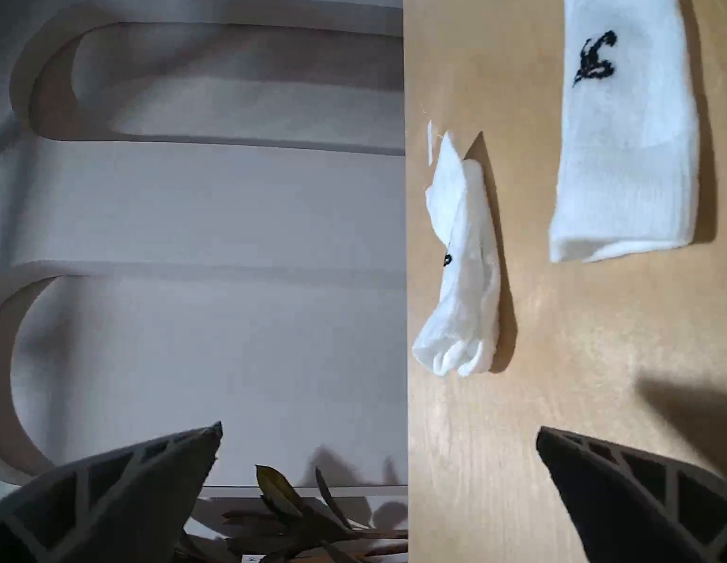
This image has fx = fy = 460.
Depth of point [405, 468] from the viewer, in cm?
171.0cm

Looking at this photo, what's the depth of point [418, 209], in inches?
18.2in

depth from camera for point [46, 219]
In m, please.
1.630m

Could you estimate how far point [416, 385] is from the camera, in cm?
43.2cm

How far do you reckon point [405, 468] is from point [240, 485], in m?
0.623m

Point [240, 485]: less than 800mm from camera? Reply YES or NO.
NO

